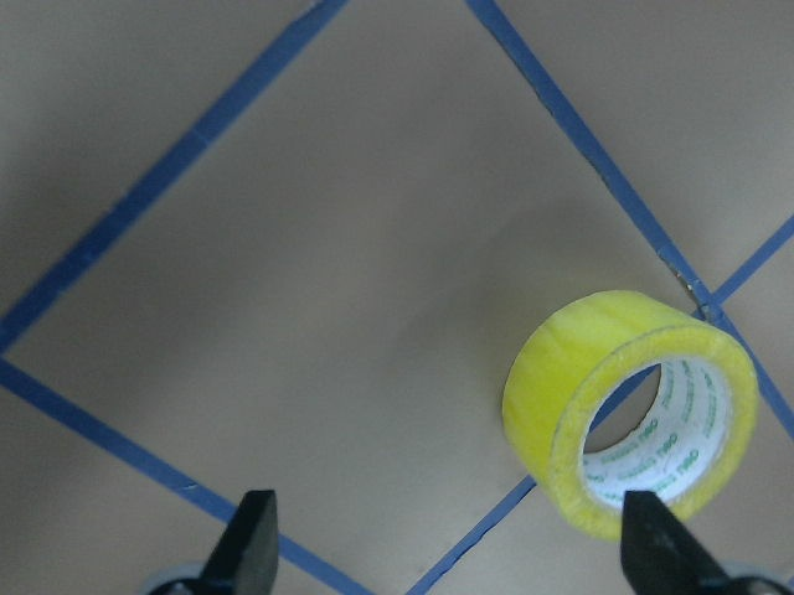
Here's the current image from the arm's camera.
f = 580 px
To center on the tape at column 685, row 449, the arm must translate right.
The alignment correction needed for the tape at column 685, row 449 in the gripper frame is 12.9 cm right and 3.2 cm down.
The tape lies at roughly 28.7 cm from the camera.
